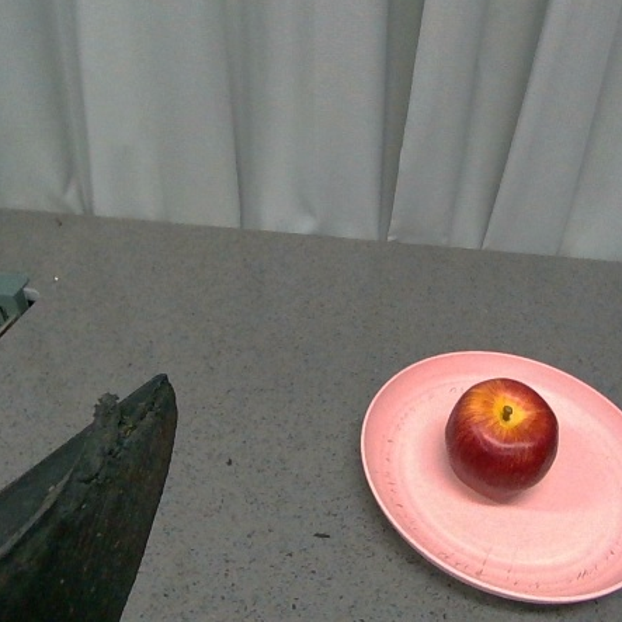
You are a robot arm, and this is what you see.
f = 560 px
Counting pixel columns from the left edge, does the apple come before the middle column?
no
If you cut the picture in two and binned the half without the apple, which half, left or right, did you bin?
left
